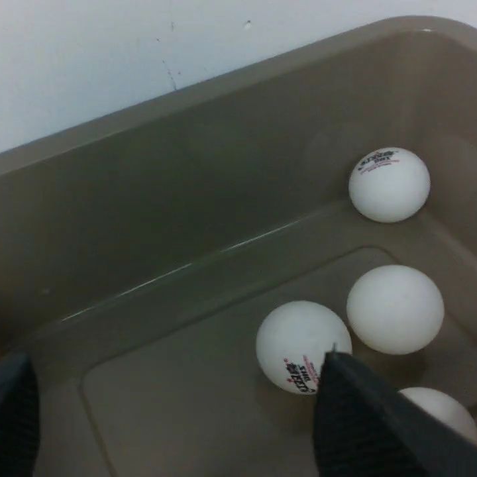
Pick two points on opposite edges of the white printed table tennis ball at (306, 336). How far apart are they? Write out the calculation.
Physical span ≈ 4.0 cm
Edge pixels: (269, 379), (329, 310)
Span in the image = √((329 − 269)² + (379 − 310)²) = 91 px
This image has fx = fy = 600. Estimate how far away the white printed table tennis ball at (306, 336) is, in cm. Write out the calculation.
Distance = focal length × physical span / span in the image = 600 × 4.0 / 91 = 26.4 cm
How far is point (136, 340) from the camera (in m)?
0.300
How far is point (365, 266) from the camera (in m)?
0.318
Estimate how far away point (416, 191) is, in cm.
31.3
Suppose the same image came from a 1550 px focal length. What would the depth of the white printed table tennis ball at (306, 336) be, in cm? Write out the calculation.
Distance = focal length × physical span / span in the image = 1550 × 4.0 / 91 = 68.1 cm
